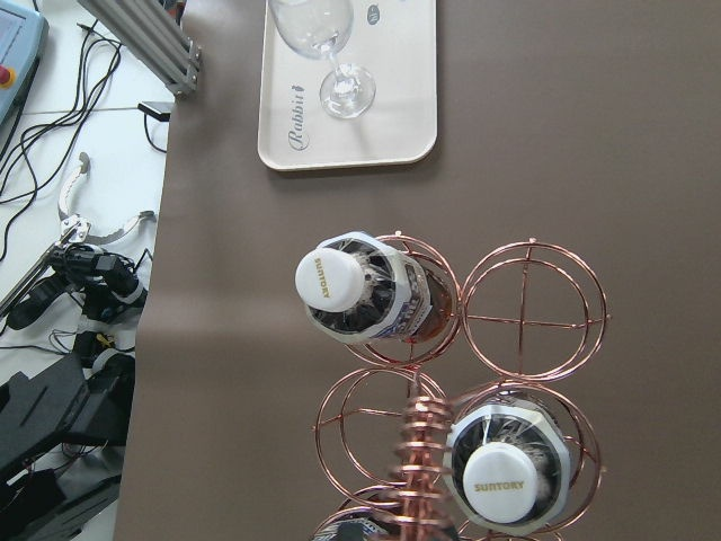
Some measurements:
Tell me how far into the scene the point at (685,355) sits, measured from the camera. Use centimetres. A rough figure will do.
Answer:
Roughly 52cm.
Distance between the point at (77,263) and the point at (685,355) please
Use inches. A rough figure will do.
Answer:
Roughly 28in.
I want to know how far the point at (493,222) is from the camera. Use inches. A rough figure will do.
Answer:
Roughly 23in.
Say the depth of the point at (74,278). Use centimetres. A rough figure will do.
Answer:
Roughly 67cm.
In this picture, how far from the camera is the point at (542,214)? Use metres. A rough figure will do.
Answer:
Roughly 0.57m.
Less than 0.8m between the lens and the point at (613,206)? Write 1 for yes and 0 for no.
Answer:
1
